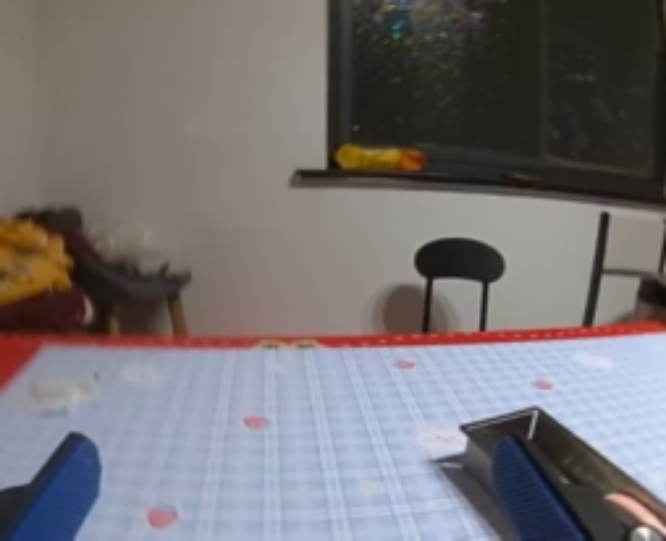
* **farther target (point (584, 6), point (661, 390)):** Point (584, 6)
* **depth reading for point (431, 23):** 1.43m
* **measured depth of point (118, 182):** 1.29m
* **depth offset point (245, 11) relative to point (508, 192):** -0.23m
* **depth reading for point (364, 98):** 1.45m
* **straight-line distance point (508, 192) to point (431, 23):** 0.60m
